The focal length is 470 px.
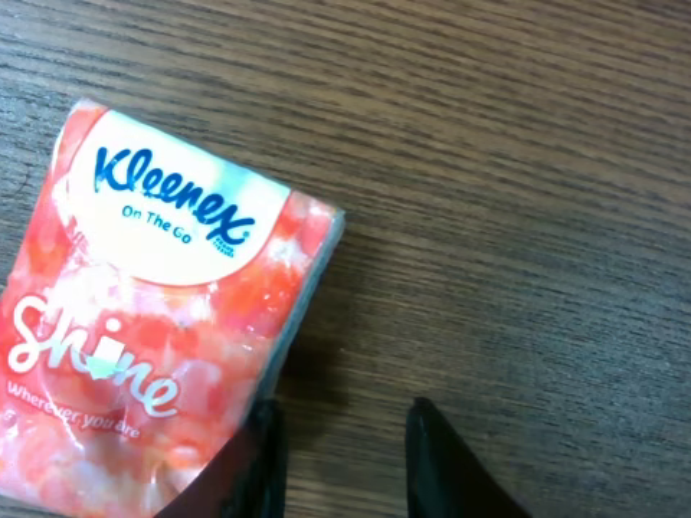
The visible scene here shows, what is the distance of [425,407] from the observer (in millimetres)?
88

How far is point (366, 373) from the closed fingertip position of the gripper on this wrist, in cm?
2.1

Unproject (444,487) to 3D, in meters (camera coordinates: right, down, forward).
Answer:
(0.013, 0.031, 0.062)

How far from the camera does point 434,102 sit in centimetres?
11.5

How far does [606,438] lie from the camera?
0.120m

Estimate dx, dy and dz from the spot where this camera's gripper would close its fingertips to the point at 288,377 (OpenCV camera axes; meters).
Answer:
(-0.014, -0.005, 0.018)

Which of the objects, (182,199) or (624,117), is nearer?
(182,199)

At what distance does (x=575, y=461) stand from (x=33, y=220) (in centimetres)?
13.5

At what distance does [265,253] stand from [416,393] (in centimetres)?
5.7

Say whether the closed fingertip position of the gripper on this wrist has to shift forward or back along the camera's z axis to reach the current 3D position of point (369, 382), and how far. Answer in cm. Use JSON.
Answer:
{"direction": "forward", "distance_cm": 2.0}

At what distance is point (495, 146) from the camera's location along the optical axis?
0.380ft

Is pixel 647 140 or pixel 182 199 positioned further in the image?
pixel 647 140

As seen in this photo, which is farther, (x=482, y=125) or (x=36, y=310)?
(x=482, y=125)

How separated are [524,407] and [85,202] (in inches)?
4.31

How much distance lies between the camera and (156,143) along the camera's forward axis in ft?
0.271

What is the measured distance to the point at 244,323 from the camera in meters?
0.084

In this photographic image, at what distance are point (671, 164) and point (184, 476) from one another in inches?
5.36

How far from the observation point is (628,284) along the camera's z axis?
0.120 meters

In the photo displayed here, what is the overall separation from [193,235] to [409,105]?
0.204 feet

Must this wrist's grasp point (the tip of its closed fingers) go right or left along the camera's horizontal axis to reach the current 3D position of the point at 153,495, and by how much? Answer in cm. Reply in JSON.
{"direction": "left", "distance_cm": 3.6}

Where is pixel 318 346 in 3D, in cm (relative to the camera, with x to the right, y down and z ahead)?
(-0.6, 2.1, 11.3)

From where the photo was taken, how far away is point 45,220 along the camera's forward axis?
0.083 m

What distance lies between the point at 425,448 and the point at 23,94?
114mm

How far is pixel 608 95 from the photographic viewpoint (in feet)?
0.387

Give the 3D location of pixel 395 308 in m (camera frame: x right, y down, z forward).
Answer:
(0.012, 0.012, 0.115)
